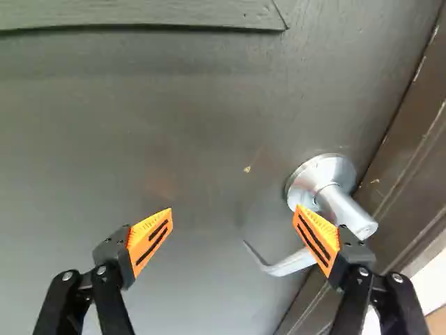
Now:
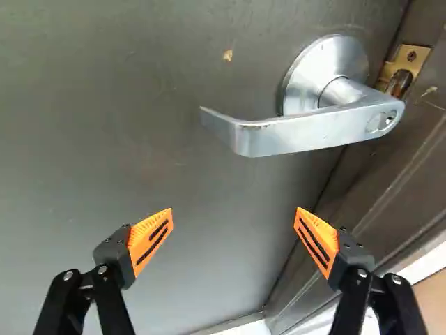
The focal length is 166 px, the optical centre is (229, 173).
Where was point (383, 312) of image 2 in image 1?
on the gripper
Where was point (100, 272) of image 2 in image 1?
on the gripper
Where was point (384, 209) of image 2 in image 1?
hidden
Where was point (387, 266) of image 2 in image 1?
hidden
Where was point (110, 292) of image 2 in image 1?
on the gripper
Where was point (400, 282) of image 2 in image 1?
on the gripper
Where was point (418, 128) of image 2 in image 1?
[370, 203]
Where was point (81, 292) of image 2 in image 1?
on the gripper
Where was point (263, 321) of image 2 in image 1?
out of view
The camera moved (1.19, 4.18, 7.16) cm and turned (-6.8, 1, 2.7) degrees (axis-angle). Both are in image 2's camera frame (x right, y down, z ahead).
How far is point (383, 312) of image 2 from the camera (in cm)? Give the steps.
In image 1: it moves with the camera, so can't triangulate
Estimated depth ≈ 9.7 cm
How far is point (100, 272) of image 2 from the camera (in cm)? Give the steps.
In image 1: it moves with the camera, so can't triangulate
Estimated depth ≈ 9.8 cm
